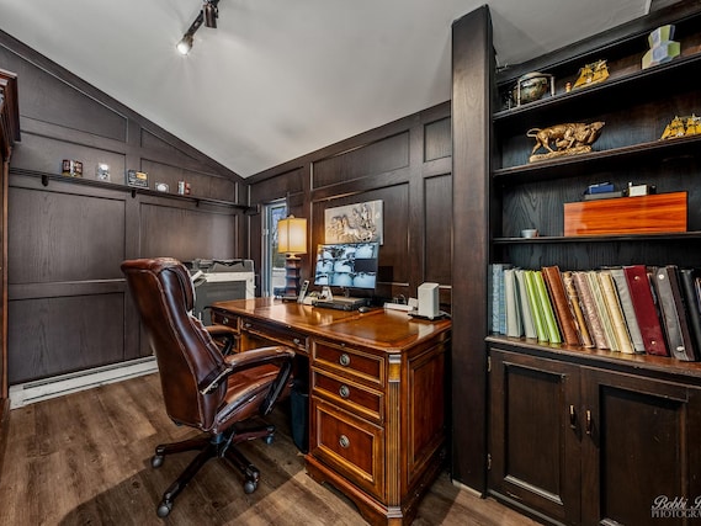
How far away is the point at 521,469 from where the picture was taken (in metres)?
1.52

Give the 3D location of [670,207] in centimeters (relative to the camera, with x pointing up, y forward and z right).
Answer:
(23, 132, 130)

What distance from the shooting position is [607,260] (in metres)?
1.61

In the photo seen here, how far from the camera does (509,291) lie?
5.21ft

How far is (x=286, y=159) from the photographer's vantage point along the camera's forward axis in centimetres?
346

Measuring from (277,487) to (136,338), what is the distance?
2477 mm

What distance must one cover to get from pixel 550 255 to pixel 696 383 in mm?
777

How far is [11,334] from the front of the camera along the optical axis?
2502mm

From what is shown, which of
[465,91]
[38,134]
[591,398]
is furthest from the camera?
[38,134]

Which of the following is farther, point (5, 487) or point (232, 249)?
point (232, 249)

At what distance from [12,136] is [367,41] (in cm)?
279

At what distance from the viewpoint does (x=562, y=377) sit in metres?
1.40

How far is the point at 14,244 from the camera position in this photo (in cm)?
250

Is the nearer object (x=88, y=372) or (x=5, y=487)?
(x=5, y=487)

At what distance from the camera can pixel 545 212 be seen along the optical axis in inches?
70.0

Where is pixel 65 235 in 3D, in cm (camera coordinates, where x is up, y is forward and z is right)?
(26, 277, -270)

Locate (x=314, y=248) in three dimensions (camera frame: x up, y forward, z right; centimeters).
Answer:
(15, 318, -38)

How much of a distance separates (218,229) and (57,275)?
1.66 meters

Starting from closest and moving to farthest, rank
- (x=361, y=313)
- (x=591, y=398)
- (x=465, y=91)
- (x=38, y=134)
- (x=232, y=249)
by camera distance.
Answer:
(x=591, y=398)
(x=465, y=91)
(x=361, y=313)
(x=38, y=134)
(x=232, y=249)

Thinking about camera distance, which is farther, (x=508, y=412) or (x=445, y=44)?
(x=445, y=44)

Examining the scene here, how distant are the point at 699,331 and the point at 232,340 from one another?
2332 mm

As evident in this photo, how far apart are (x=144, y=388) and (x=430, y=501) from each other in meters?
2.66

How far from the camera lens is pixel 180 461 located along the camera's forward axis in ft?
5.92
